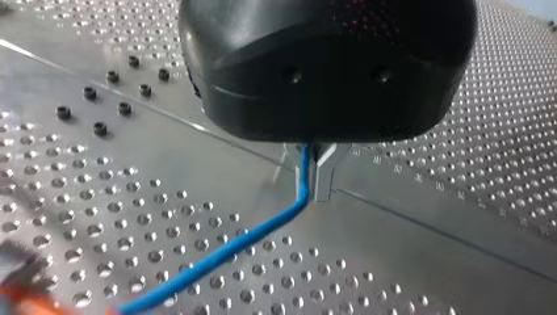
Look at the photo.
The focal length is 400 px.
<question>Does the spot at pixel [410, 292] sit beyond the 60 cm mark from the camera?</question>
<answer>No.</answer>
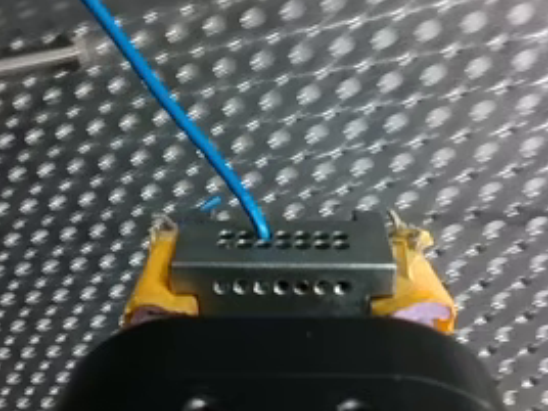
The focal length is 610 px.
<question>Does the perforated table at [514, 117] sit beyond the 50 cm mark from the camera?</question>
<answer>No.</answer>
